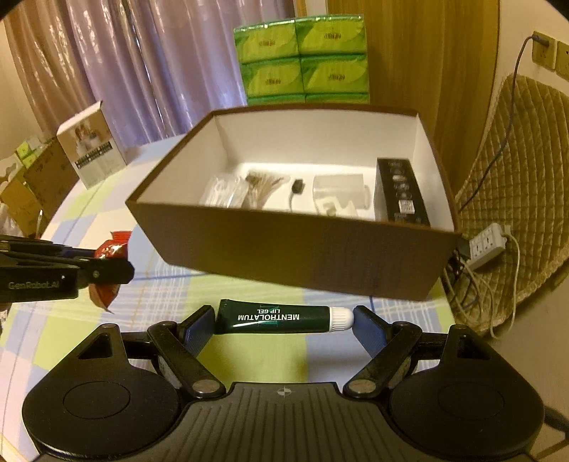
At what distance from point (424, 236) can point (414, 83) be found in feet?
1.926

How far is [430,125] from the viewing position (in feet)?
2.061

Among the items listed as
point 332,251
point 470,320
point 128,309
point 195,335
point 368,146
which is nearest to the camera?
point 195,335

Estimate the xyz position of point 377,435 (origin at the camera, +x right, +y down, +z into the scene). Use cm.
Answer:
(1.8, 3.7, 4.0)

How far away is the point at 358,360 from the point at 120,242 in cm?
24.1

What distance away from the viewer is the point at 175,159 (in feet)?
1.130

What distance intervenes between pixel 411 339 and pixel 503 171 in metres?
0.725

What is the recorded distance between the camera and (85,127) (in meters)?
0.460

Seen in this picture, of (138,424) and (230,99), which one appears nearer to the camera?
(138,424)

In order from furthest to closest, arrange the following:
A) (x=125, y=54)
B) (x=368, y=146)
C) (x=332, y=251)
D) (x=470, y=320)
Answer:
1. (x=125, y=54)
2. (x=470, y=320)
3. (x=368, y=146)
4. (x=332, y=251)

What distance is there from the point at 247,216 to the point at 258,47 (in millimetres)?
430

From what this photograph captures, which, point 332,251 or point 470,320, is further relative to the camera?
point 470,320

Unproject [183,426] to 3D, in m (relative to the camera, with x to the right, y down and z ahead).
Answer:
(-0.020, 0.037, 0.042)

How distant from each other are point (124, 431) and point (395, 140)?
0.444 meters

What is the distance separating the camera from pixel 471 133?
631 millimetres

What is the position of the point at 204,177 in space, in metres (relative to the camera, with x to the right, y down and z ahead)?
(-0.131, -0.116, 0.422)

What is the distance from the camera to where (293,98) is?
502 millimetres

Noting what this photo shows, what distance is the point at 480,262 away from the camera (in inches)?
22.15

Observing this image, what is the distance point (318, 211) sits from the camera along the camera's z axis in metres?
0.350

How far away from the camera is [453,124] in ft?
2.021

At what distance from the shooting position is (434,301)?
26.5 centimetres

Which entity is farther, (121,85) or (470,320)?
(121,85)

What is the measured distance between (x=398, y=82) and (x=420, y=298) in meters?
0.567
